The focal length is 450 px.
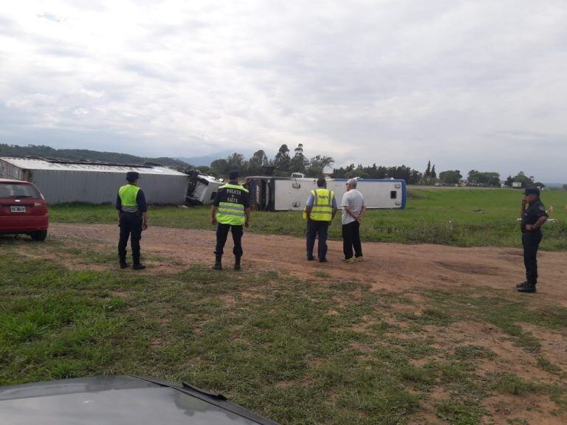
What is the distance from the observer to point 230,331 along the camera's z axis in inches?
195

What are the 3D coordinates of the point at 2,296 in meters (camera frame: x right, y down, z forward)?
(-3.64, 1.09, 5.86)

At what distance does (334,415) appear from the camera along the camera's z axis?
340 cm

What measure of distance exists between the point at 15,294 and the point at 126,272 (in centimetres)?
170

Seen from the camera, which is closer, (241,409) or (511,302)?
(241,409)

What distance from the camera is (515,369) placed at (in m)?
4.39

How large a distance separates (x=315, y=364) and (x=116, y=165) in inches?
1054

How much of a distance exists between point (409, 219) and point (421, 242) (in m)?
5.11

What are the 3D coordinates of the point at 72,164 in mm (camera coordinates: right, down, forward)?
(-12123, -2739, 26016)

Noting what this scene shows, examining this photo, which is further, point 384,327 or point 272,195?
point 272,195

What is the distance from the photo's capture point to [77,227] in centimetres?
1520

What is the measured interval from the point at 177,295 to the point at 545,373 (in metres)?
4.36

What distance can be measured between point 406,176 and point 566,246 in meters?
66.5

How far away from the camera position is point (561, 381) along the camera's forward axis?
13.7 feet

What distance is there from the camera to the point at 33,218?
10.3 meters

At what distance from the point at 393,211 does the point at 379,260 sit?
669 inches

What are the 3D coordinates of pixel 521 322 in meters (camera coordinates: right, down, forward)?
(3.08, 1.43, 5.84)

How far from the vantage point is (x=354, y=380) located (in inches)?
156

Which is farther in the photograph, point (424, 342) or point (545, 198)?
point (545, 198)

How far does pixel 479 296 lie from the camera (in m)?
7.19

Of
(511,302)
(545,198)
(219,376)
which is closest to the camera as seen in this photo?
(219,376)

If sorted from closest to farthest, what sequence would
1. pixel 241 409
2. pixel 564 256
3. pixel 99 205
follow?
pixel 241 409 → pixel 564 256 → pixel 99 205

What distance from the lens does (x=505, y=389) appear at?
3.96m
